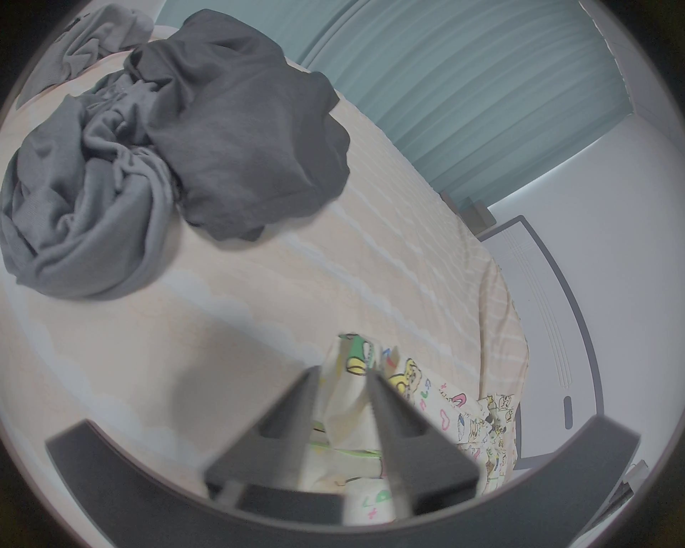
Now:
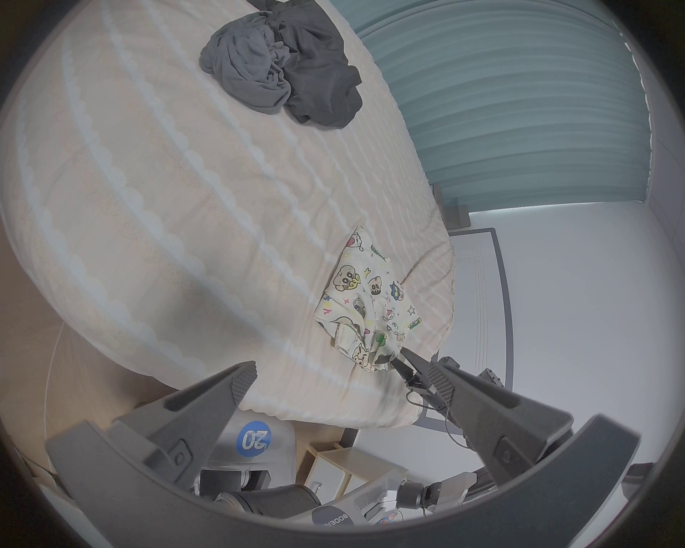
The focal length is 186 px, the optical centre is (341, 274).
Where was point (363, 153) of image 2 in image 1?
[383, 219]
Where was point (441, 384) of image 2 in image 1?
on the gripper
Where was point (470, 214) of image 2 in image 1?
[489, 209]
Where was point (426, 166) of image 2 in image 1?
[426, 177]
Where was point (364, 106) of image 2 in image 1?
[351, 139]
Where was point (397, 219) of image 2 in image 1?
[450, 282]
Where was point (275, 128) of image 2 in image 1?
[182, 319]
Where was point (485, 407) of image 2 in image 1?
on the gripper
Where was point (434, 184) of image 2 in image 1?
[440, 193]
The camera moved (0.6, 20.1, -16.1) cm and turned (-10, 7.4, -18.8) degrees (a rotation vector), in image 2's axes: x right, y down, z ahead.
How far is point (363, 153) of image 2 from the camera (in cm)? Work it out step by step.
In image 1: (383, 219)
Lens distortion: too large to triangulate
Estimated depth ≈ 43.1 cm
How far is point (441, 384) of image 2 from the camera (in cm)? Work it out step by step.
In image 1: it moves with the camera, so can't triangulate
Estimated depth ≈ 7.9 cm
